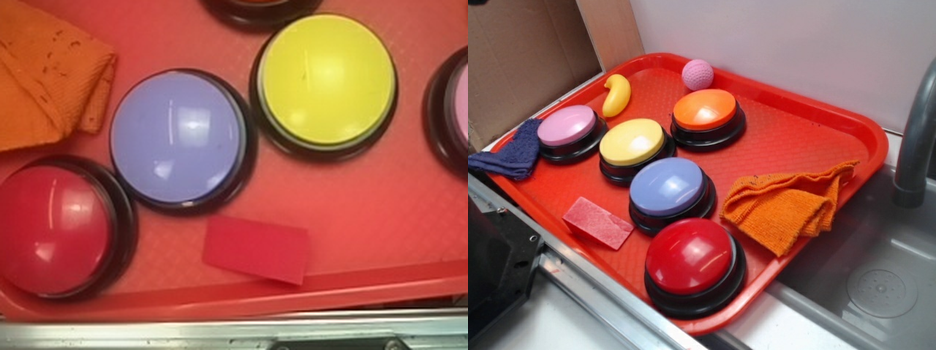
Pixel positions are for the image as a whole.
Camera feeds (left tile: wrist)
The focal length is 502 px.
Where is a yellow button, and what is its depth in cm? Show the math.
Pixel: (325, 81)
Opposite edges: (266, 125), (385, 46)
Apparent size = sqrt((385 - 266)^2 + (125 - 46)^2) = 143 px
Real size: about 7.9 cm
Distance = focal length * real size / apparent size = 502 * 7.9 / 143 = 27.7 cm
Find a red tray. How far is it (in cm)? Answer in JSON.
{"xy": [442, 255], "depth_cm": 30.1}
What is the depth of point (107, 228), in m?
0.267
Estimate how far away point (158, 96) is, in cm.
27.2
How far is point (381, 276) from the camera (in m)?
0.295
